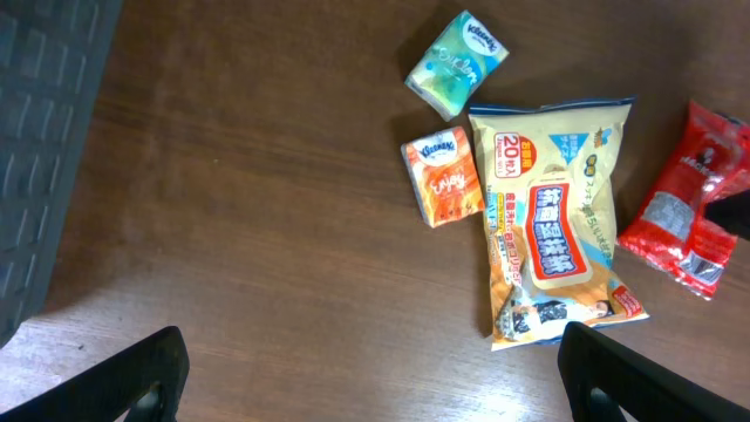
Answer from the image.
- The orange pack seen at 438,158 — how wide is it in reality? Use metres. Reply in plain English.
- The width across the orange pack seen at 438,158 works out to 0.053 metres.
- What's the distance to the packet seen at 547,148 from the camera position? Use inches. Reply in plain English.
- The distance between the lens and the packet seen at 547,148 is 12.6 inches.
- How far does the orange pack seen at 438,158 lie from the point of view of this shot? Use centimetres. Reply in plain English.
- The orange pack seen at 438,158 is at a depth of 31.1 centimetres.
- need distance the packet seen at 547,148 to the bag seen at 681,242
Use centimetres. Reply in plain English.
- The distance separating the packet seen at 547,148 and the bag seen at 681,242 is roughly 15.6 centimetres.
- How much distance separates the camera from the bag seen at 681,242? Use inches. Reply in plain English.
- The bag seen at 681,242 has a depth from the camera of 13.4 inches.
